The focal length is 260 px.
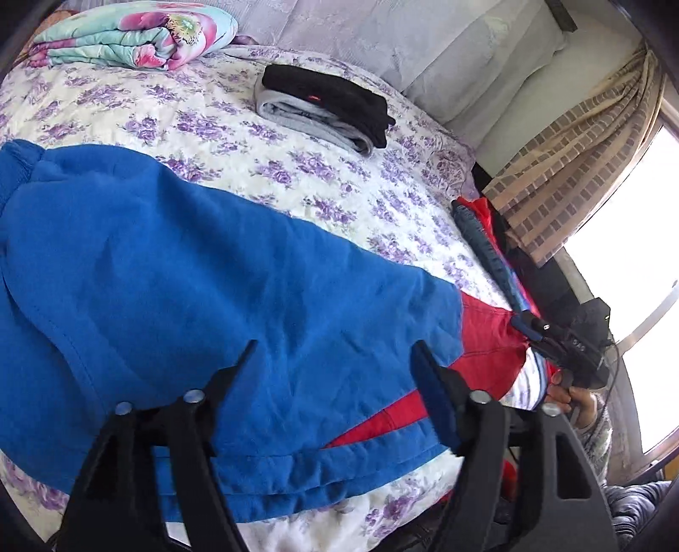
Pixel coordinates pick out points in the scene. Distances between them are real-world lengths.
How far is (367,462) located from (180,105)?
0.396 metres

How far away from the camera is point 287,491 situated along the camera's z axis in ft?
0.286

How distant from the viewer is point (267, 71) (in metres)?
0.339

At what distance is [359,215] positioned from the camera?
0.306m

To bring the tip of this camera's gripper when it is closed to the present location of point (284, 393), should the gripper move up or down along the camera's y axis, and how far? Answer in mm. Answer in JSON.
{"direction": "down", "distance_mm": 24}

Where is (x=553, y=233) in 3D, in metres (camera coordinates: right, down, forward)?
(0.743, -0.156, 0.657)

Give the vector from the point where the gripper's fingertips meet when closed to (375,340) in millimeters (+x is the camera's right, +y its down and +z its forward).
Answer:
(27, 8, 47)

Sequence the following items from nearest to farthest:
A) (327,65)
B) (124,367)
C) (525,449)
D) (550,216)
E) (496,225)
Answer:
(525,449) → (124,367) → (327,65) → (550,216) → (496,225)

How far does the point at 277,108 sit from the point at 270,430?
0.440 metres

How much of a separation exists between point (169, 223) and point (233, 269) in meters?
0.047

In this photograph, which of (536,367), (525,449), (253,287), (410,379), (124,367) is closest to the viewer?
(525,449)

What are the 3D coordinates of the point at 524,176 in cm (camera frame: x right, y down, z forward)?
(61.1, -33.3, 64.2)

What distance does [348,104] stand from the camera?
40.0cm

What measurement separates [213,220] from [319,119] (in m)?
0.378

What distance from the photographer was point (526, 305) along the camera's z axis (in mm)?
500

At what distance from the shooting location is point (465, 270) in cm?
42.9

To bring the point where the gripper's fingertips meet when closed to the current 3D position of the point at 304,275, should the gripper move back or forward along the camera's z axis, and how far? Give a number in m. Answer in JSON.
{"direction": "forward", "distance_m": 0.032}

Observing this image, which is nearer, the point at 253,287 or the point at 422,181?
the point at 253,287

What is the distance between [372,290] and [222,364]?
0.122 meters

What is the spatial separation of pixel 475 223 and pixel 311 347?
1.813 feet

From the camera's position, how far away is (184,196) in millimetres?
125

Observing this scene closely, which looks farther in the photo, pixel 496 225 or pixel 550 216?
pixel 496 225

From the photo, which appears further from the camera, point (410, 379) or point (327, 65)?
point (327, 65)

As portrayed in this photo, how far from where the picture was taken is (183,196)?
0.411 feet

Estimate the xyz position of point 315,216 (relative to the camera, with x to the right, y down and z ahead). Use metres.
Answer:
(-0.022, -0.063, 0.257)

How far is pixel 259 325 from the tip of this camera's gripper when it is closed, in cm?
4.4

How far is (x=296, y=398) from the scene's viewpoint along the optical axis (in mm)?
125
